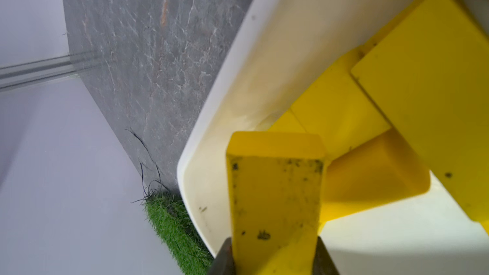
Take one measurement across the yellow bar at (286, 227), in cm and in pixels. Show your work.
True size ≈ 2.8 cm
Edges: (231, 227), (318, 227)
Apparent size = 318 − 231 = 87 px
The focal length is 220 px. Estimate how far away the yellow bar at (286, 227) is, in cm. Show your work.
Distance = focal length × true size / apparent size = 220 × 2.8 / 87 = 7.1 cm
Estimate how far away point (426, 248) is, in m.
0.12
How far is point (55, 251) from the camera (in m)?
0.42
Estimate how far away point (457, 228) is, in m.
0.10
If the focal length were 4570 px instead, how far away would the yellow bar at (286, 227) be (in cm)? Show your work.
Distance = focal length × true size / apparent size = 4570 × 2.8 / 87 = 147.1 cm
